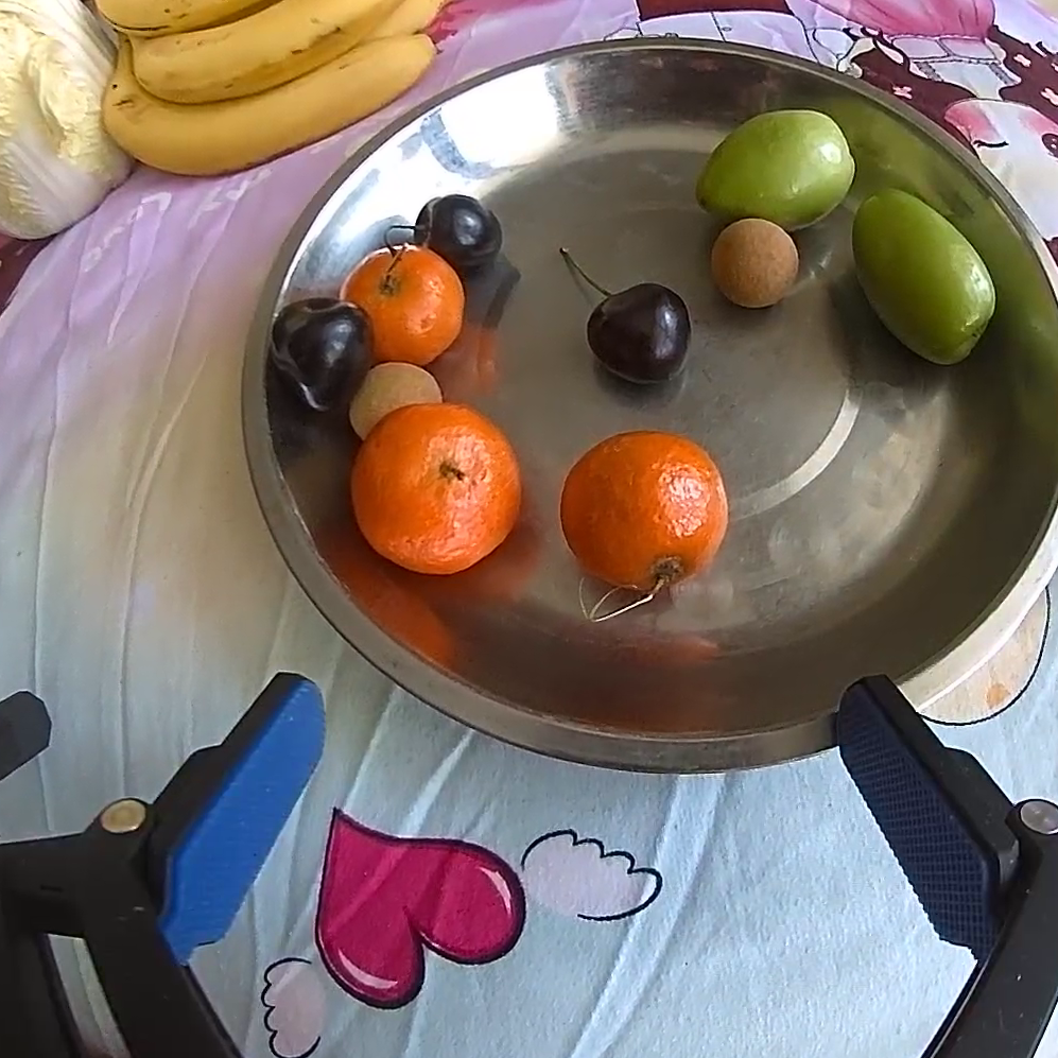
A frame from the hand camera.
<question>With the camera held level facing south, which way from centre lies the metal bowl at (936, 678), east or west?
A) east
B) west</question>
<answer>B)</answer>
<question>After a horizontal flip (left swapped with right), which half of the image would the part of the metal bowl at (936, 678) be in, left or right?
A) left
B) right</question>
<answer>A)</answer>
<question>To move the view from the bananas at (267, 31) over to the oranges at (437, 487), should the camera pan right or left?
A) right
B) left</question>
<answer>A)</answer>
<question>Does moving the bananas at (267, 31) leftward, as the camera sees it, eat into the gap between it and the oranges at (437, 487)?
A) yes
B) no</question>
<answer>B)</answer>
